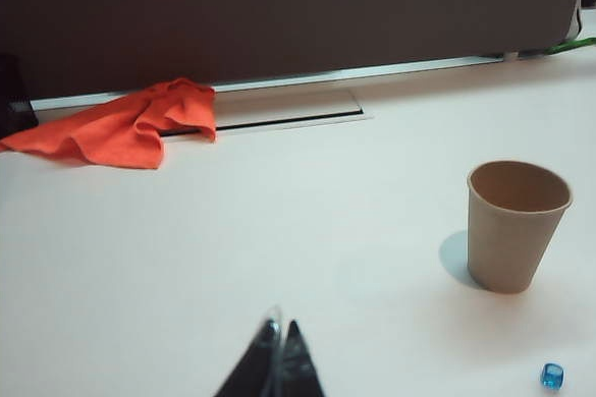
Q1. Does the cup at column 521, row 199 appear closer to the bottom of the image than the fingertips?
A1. no

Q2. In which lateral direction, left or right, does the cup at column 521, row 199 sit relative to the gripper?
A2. right

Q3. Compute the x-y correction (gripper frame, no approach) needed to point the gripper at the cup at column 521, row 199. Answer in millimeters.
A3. 174 to the right, 145 down

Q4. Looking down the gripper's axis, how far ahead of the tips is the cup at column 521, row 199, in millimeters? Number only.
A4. 263

